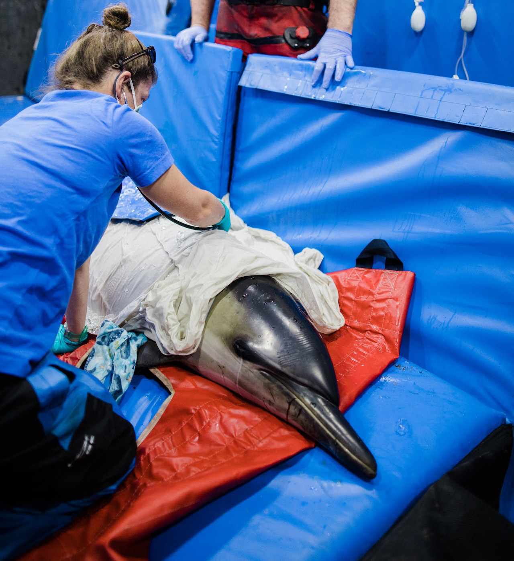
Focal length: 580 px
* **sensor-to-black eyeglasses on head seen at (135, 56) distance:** 4.8 feet
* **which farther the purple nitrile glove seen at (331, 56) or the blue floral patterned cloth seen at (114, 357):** The purple nitrile glove
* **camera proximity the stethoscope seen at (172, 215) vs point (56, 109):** Point (56, 109)
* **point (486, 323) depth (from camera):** 5.2 feet
